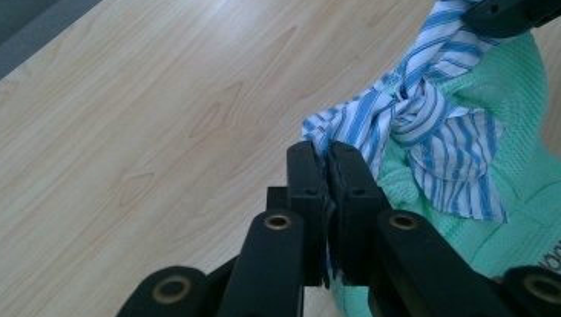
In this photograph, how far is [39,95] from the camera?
0.948 ft

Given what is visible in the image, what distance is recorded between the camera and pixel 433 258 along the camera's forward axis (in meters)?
0.058

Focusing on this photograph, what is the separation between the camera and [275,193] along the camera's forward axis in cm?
9.0

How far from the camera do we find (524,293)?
5.3cm

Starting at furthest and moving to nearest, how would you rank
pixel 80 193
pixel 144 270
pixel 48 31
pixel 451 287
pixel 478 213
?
pixel 48 31 → pixel 80 193 → pixel 144 270 → pixel 478 213 → pixel 451 287

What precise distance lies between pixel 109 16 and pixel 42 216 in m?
0.196

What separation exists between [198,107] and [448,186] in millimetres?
191

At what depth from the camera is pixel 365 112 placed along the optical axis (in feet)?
0.319

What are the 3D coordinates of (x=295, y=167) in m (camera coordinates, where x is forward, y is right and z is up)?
(0.089, 0.004, -0.002)

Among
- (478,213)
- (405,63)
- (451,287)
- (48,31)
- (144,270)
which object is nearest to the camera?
(451,287)

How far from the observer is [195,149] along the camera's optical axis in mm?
249

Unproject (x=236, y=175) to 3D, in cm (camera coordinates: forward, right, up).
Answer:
(23.7, -3.1, -1.2)

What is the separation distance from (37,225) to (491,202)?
28.6cm

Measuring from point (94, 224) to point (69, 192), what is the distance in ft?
0.116

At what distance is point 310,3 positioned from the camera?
29.6 cm

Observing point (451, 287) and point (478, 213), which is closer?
point (451, 287)

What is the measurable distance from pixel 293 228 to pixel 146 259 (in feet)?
0.605

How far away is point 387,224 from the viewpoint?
68mm

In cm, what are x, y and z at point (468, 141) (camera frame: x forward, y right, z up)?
(13.0, 7.4, 0.7)

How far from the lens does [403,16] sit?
27.7 centimetres

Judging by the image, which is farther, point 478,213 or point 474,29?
point 478,213

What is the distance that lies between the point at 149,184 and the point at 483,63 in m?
0.216

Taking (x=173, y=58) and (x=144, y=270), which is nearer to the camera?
(x=144, y=270)
